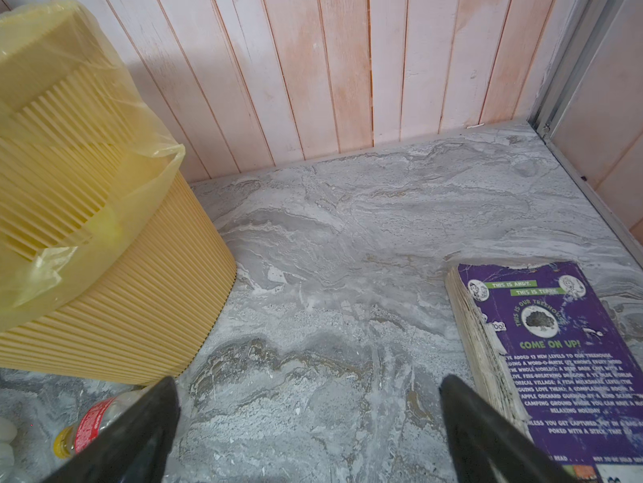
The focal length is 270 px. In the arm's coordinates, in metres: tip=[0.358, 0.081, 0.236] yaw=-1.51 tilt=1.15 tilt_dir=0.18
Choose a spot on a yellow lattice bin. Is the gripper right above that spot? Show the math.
Yellow lattice bin: pixel (89, 265)
Spot straight below the gripper: (360, 437)
Error right in the image ≈ -0.158 m
Error up in the image ≈ 0.084 m
Image right, in the arm's axes = (cos(yaw), sin(yaw)) = (cos(-1.51), sin(-1.51)) = (0.061, -0.998)
Image up, in the arm's axes = (-sin(yaw), cos(yaw)) = (0.998, 0.061)
Move = error right × image right + error up × image up = -0.158 × (0.061, -0.998) + 0.084 × (0.998, 0.061) = (0.074, 0.163) m
Target = tip + move = (0.358, 0.081) + (0.074, 0.163) = (0.432, 0.244) m
Length of the move = √(0.074² + 0.163²) = 0.179 m
Lined up (within 0.02 m)? 0.179 ≥ 0.02, so no
